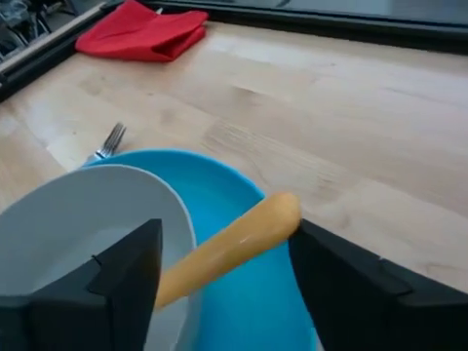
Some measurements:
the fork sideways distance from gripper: 94 mm to the left
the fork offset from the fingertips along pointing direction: 218 mm
